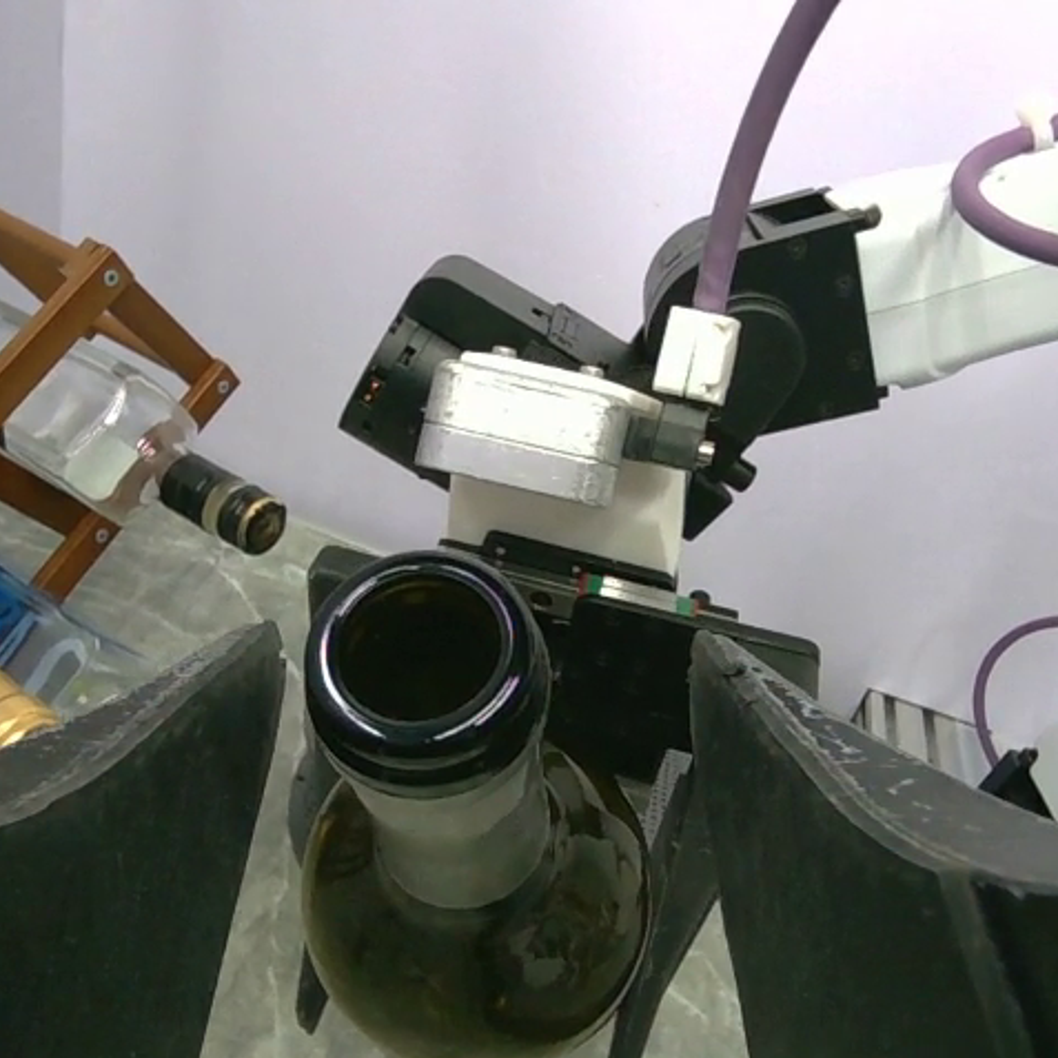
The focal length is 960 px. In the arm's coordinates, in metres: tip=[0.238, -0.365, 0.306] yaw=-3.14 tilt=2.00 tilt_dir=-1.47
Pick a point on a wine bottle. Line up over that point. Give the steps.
Wine bottle: at (475, 866)
Spot straight below the gripper: (416, 930)
Offset right in the image ≈ 0.005 m
Offset up in the image ≈ -0.019 m, ignoring height (the point only appears above the landing spot because of the viewpoint)
Image right, in the arm's axes = (cos(yaw), sin(yaw)) = (cos(-3.14), sin(-3.14)) = (-1.000, -0.002)
Image up, in the arm's axes = (-sin(yaw), cos(yaw)) = (0.002, -1.000)
Move = offset right × image right + offset up × image up = 0.005 × (-1.000, -0.002) + (-0.019) × (0.002, -1.000) = (-0.005, 0.019) m
Target = tip + move = (0.238, -0.365) + (-0.005, 0.019) = (0.233, -0.346) m
Distance to move = √((-0.005)² + 0.019²) = 0.01965 m
Already lined up (within 0.02 m)? 0.01965 < 0.02, so yes
